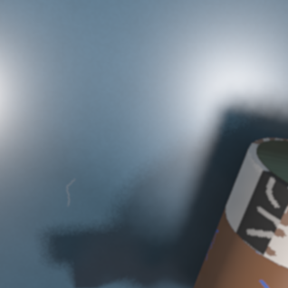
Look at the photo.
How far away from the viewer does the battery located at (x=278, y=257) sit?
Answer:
8.6 centimetres.
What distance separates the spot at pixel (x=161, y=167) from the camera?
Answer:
11.1 centimetres.
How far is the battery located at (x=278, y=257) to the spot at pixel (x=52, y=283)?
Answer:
7.8 centimetres.
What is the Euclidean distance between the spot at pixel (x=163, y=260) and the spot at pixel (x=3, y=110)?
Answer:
6.8 centimetres.
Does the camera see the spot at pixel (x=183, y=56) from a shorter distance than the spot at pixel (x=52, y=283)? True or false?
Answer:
True.
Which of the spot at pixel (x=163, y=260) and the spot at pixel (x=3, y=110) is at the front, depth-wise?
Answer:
The spot at pixel (x=3, y=110).
